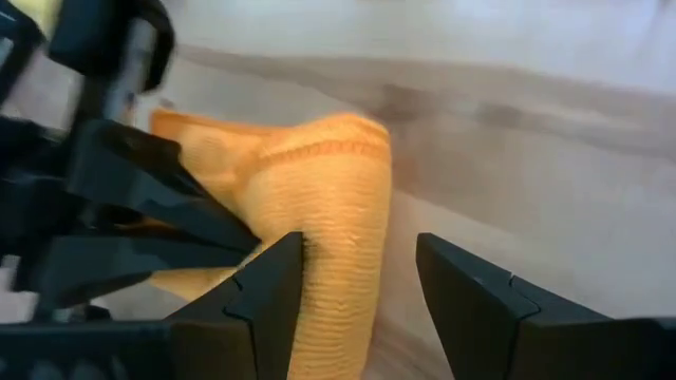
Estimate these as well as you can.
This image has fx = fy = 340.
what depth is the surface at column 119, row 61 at 144 millimetres.
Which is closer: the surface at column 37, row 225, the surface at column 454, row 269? The surface at column 454, row 269.
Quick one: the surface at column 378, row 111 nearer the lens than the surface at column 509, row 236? No.
